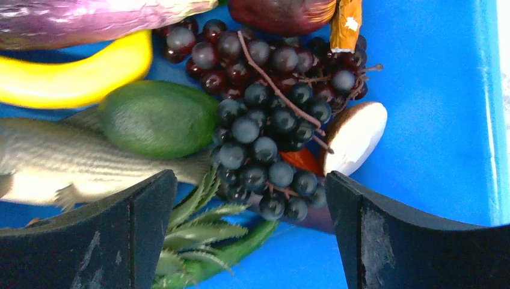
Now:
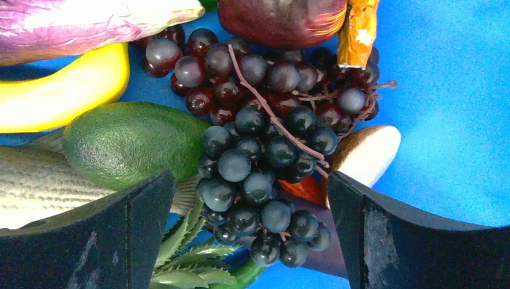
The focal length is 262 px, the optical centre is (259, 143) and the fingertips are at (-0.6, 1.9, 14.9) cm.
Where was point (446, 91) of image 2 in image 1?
[425, 73]
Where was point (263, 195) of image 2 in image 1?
[270, 153]
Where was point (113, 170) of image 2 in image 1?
[143, 135]
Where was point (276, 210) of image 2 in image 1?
[281, 169]
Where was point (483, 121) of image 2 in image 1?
[457, 99]
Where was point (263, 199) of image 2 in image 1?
[270, 157]
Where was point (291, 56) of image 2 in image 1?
[291, 43]
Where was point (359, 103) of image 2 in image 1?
[350, 82]
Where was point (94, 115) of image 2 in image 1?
[126, 89]
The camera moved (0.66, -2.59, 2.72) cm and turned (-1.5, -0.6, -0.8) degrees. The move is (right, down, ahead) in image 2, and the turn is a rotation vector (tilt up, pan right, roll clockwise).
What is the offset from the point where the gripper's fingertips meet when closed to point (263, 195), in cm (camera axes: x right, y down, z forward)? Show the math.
Match in image 1: (270, 153)
Lens distortion: small
Without the rotation = (270, 153) rotated by (1.5, 0.6, 0.8) degrees = (273, 146)
Shift in y = 146 - 195 = -49 px
Pixels from centre = 146 - 143 = 3 px
Depth = (focal length * move down - pixels from centre * move ahead) / shift = (262 * (-2.59) - 3 * 2.72) / (-49) = (-678.58 - 8.16) / (-49) = -686.74 / (-49) = 14.0 cm
Right of the camera = (x - centre x) * depth / focal length = (263 - 259) * 14.0 / 262 = 0.2 cm
Down from the camera = (y - centre y) * depth / focal length = (195 - 143) * 14.0 / 262 = 2.8 cm
Offset = (right, down, depth) - fingertips = (0.2, 2.8, 14.0) - (-0.6, 1.9, 14.9) = (0.8, 0.9, -0.9) cm
Would the fingertips close on that exact spot? yes
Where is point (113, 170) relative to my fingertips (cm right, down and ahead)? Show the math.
Match in image 1: (143, 135)
Lens distortion: small
Without the rotation = (143, 135) rotated by (1.5, 0.6, 0.8) degrees = (146, 127)
Shift in y = 127 - 170 = -43 px
Pixels from centre = 127 - 143 = -16 px
Depth = (focal length * move down - pixels from centre * move ahead) / shift = (262 * (-2.59) - (-16) * 2.72) / (-43) = (-678.58 - (-43.52)) / (-43) = -635.06 / (-43) = 14.8 cm
Right of the camera = (x - centre x) * depth / focal length = (113 - 259) * 14.8 / 262 = -8.2 cm
Down from the camera = (y - centre y) * depth / focal length = (170 - 143) * 14.8 / 262 = 1.5 cm
Offset = (right, down, depth) - fingertips = (-8.2, 1.5, 14.8) - (-0.6, 1.9, 14.9) = (-7.6, -0.4, -0.1) cm
Would the fingertips close on that exact spot? no
